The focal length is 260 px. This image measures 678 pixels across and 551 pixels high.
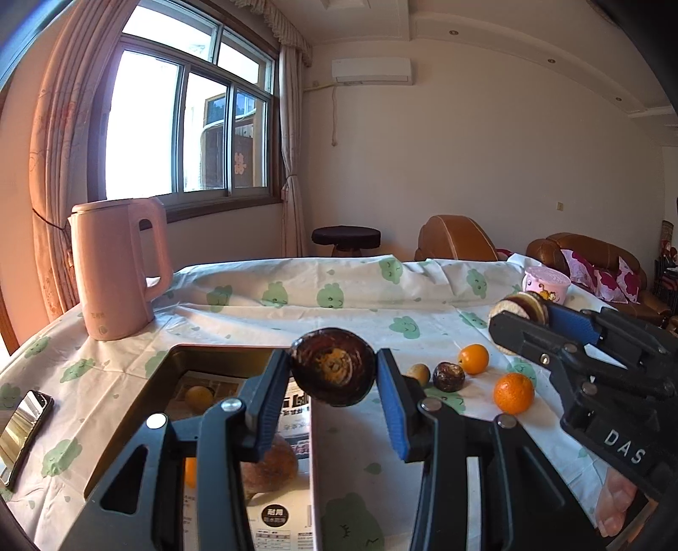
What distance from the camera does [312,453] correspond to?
138 mm

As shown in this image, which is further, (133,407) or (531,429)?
(531,429)

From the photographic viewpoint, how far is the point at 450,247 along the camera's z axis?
128.7cm

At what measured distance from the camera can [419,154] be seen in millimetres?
2143

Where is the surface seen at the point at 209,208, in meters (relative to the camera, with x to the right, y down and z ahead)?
(-0.749, -0.501, 1.416)

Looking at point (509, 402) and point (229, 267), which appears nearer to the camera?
point (509, 402)

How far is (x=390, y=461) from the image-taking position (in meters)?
0.168

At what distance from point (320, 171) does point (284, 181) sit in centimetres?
41.2

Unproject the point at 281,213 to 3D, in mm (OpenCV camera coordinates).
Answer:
(-476, -718, 2339)

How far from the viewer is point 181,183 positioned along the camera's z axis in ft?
3.985

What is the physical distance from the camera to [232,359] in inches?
9.67

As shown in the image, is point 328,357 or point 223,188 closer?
point 328,357

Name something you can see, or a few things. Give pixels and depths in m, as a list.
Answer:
- tin (169, 364): 0.218 m
- oranges (513, 391): 0.189 m
- dark fruit (333, 365): 0.111 m

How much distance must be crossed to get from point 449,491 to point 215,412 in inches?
2.82

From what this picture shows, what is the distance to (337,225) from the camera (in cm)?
257.7

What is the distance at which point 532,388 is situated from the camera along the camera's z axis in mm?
185

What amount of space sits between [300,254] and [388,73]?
2.049 metres

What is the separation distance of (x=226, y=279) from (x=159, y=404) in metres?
0.273
